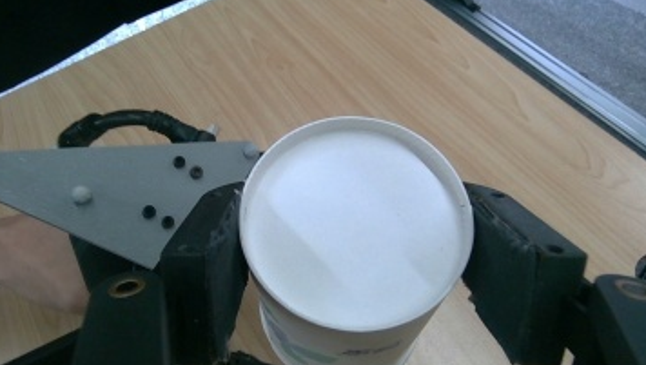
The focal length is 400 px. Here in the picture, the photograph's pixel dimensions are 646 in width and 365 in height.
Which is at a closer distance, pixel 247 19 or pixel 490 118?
pixel 490 118

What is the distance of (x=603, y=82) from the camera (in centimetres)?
116.8

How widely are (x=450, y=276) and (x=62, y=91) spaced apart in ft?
1.660

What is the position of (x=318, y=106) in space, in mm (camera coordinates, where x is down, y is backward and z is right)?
(-79, -412, -5)

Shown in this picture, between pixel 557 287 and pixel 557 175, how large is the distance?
334 mm

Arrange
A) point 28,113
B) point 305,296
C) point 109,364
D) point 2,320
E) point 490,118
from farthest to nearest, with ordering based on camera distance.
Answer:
point 28,113 > point 490,118 > point 2,320 > point 305,296 > point 109,364

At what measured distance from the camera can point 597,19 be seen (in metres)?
1.301

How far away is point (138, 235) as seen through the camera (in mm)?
133

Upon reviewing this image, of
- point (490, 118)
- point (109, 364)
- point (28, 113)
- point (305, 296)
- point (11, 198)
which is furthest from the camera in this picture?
point (28, 113)

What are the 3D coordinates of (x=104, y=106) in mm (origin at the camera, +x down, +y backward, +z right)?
(-84, -431, -242)

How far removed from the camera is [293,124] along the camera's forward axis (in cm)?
40.2

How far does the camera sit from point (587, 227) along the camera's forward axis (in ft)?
1.083

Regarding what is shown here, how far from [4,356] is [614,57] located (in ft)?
5.075

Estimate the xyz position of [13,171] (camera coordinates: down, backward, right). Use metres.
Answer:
(-0.003, -0.117, -0.094)

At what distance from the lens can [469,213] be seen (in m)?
0.087

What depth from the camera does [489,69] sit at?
0.425 meters

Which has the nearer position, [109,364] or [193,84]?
[109,364]

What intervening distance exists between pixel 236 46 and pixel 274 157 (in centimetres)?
41.3

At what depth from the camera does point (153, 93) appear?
436mm

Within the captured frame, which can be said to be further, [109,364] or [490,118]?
[490,118]

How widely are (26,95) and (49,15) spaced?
819 millimetres

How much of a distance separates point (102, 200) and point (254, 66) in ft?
1.137

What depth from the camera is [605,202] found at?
34.0 centimetres
